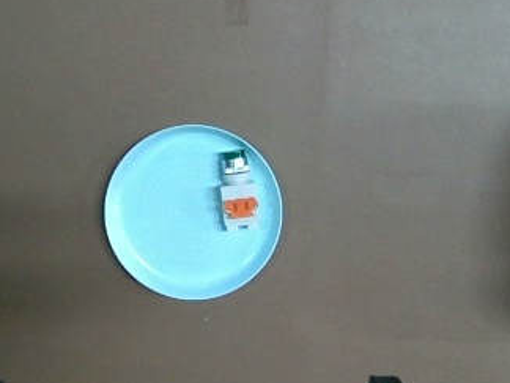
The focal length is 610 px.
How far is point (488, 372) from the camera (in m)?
0.67
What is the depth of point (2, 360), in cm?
66.1
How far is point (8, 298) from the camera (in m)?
0.65
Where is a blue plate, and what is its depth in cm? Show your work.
Location: (167, 234)
Edge pixels: (104, 211), (280, 211)
Span in the image = 280 - 104 = 176 px
Physical span ≈ 18.4 cm
Depth = focal length · physical span / span in the image = 610 · 18.4 / 176 = 63.8 cm
